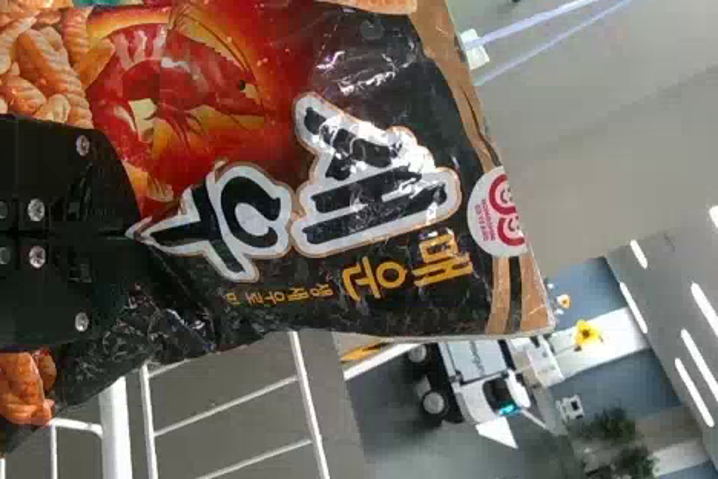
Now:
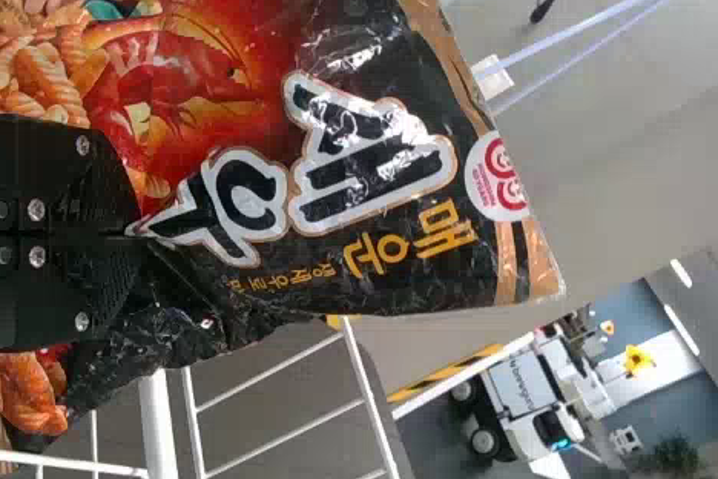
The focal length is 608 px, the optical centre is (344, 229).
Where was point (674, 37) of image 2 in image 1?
[648, 28]
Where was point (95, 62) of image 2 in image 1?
moved
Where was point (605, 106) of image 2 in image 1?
[575, 91]
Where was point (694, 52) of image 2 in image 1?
[665, 45]
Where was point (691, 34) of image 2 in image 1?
[664, 27]
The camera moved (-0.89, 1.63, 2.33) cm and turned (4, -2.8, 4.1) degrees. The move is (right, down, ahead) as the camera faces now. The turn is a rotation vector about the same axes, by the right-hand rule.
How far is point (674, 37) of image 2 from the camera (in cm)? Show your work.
Same point in image 1: (648, 28)
Lens distortion: small
Without the rotation = (648, 28) rotated by (-4, 2.8, -4.1) degrees = (665, 48)
Shift in y = 48 - 37 = 11 px
Pixels from centre = 48 - 229 = -181 px
Depth = (focal length × move down - pixels from centre × move ahead) / shift = (608 × 1.63 - (-181) × 2.33) / 11 = (991.04 - (-421.73)) / 11 = 1412.77 / 11 = 128.4 cm
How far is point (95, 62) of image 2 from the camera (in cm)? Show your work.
Same point in image 1: it moved, so can't triangulate
Depth by eye ≈ 21.8 cm
